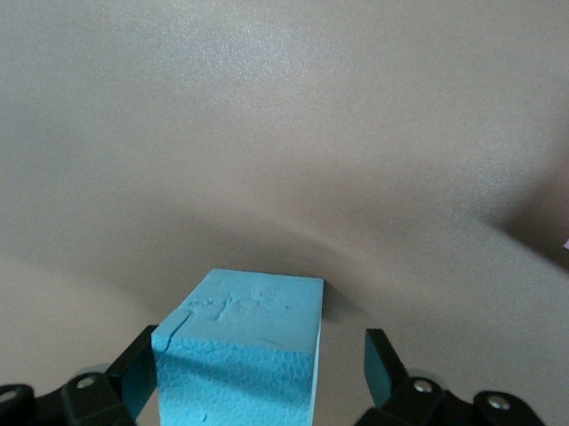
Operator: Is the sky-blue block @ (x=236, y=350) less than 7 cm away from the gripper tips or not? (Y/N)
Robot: Y
